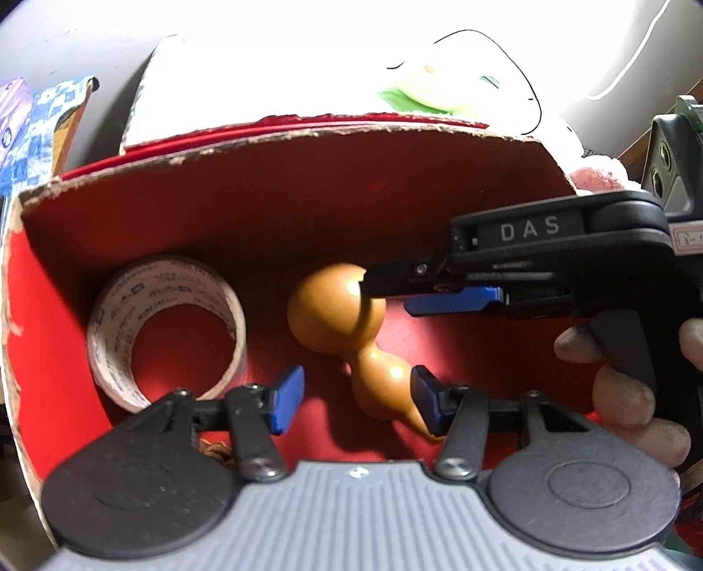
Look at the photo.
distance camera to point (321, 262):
0.243 m
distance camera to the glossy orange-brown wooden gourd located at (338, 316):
0.172 m
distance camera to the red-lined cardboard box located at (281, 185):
0.144 m
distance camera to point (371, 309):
0.179 m
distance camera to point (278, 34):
0.378 m
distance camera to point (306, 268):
0.238 m
